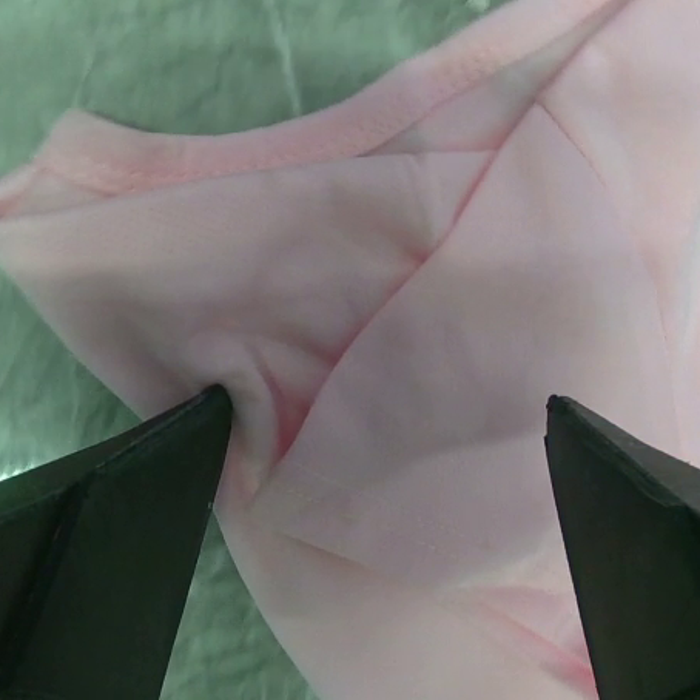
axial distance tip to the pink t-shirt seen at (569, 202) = 5.4 cm
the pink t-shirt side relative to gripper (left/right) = Right
